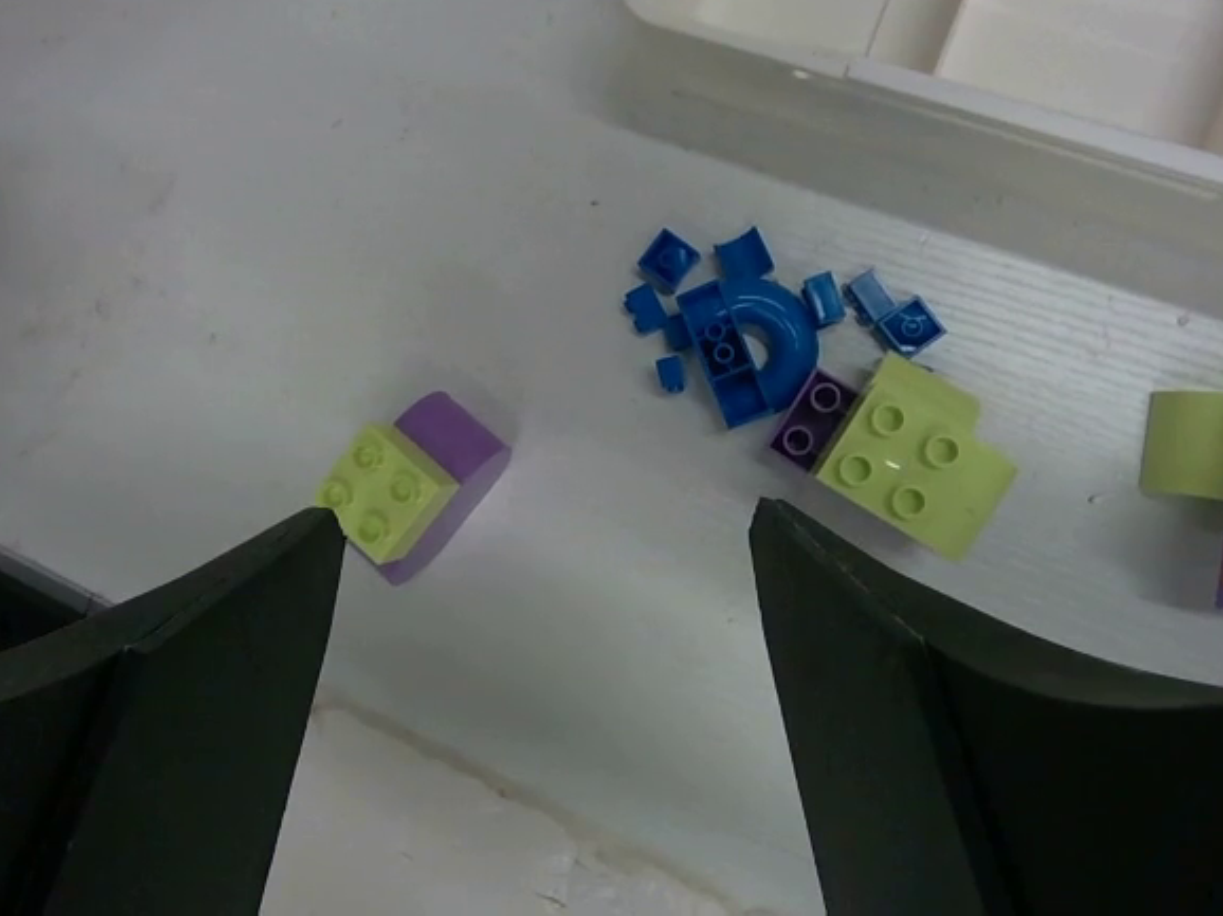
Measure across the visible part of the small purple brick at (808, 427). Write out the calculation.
Real size ≈ 2.9 cm
Opposite edges: (788, 460), (838, 382)
Size in the image = sqrt((838 - 788)^2 + (460 - 382)^2) = 93 px
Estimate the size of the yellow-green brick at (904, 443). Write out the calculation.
Real size ≈ 4.8 cm
Opposite edges: (850, 411), (999, 501)
Size in the image = sqrt((999 - 850)^2 + (501 - 411)^2) = 174 px
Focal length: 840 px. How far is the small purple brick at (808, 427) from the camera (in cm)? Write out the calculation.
Depth = focal length * real size / size in the image = 840 * 2.9 / 93 = 26.2 cm
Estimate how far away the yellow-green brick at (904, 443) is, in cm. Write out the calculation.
Depth = focal length * real size / size in the image = 840 * 4.8 / 174 = 23.2 cm
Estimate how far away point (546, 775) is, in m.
0.298
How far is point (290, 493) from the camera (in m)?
0.324
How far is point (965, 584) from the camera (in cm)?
27.3
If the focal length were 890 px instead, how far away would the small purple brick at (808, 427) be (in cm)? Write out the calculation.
Depth = focal length * real size / size in the image = 890 * 2.9 / 93 = 27.8 cm
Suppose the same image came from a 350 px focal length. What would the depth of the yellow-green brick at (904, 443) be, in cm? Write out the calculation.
Depth = focal length * real size / size in the image = 350 * 4.8 / 174 = 9.7 cm
